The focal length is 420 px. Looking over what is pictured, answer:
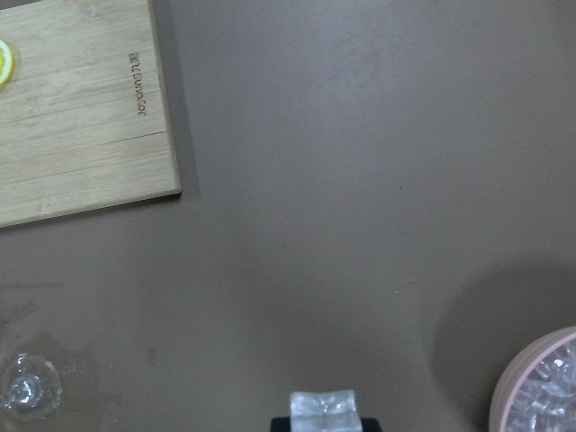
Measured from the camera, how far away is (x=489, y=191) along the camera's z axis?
0.416 metres

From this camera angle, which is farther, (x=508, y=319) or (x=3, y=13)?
(x=3, y=13)

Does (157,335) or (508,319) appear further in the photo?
(157,335)

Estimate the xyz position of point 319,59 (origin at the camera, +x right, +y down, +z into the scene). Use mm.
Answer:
(33, -165, 442)

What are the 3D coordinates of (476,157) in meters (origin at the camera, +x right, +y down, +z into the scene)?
(0.189, -0.058, 0.420)

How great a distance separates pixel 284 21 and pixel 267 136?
127 millimetres

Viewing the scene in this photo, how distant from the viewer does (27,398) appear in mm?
443

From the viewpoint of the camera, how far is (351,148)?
432 millimetres

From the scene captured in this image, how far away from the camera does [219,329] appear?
0.430 meters

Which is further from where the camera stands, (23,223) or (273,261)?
(23,223)

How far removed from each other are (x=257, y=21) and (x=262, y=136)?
0.128 metres

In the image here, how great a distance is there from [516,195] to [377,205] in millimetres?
136

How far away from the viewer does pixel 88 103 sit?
44.4 cm

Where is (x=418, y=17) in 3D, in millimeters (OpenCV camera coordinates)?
(135, -207, 436)

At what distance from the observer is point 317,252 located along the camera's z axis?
16.82 inches

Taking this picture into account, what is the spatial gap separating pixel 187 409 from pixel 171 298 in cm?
11.4

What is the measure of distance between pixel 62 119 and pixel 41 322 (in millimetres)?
220

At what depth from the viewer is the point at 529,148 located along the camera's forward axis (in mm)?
416

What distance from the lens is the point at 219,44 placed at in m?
0.454

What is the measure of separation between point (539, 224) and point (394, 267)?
14.8cm

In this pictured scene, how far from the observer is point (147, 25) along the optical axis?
444 millimetres
